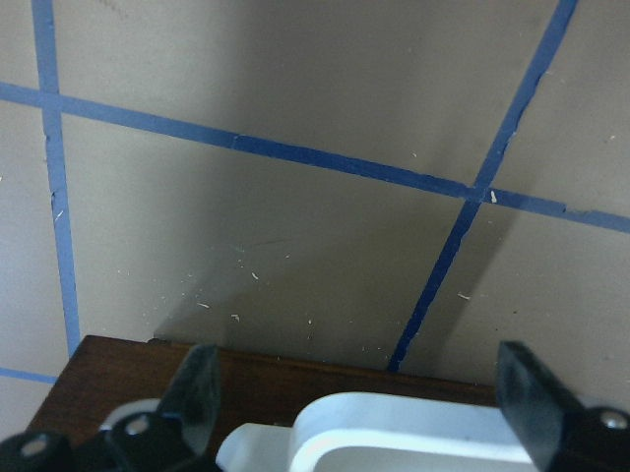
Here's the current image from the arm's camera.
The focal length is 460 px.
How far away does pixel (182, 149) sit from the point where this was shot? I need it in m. 0.258 meters
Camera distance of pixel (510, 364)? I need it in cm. 13.0 centimeters
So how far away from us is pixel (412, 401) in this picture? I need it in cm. 18.3 centimeters
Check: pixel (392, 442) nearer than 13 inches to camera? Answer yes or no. yes
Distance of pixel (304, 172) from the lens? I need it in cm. 26.4 centimeters
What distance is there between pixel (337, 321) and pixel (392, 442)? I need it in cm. 15.8 centimeters
